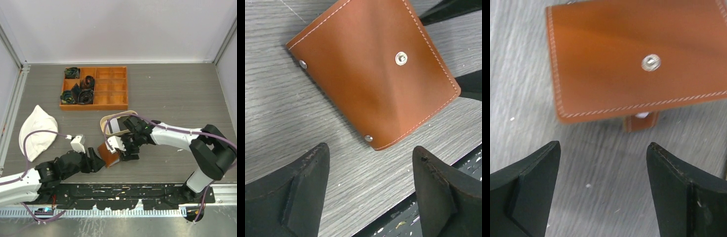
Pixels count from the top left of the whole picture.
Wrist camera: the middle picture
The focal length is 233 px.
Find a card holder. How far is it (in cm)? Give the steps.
Location: (374, 67)
Endpoints: (333, 5), (425, 121)
Size in the image = sqrt((425 - 333)**2 + (121 - 5)**2) = 148 px
Physical size ~ 10.1 cm
Depth = focal length * physical size / size in the image = 233 * 10.1 / 148 = 15.9 cm
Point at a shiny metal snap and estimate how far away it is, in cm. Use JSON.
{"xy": [402, 58], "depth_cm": 15.7}
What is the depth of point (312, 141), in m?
0.168
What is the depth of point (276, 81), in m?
0.151
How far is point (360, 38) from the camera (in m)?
0.145
